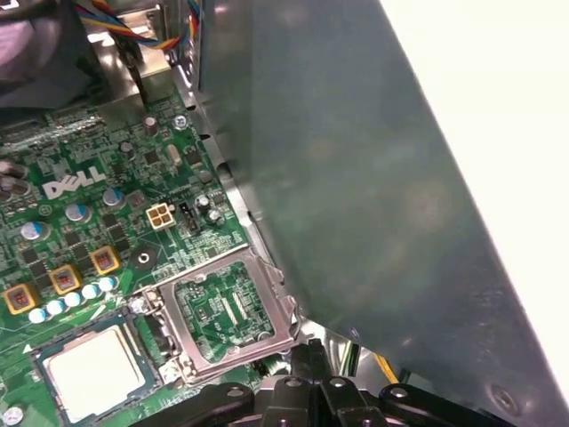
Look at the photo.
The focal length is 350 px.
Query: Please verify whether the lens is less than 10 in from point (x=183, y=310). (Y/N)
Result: Y
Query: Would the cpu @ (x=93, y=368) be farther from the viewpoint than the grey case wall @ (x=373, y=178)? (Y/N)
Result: Y
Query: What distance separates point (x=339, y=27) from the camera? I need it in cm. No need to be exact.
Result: around 6 cm
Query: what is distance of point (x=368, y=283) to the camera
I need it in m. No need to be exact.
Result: around 0.09 m
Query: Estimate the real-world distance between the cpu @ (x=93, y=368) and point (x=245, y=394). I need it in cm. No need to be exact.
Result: around 9 cm
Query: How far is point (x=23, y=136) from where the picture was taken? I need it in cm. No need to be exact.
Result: around 16 cm
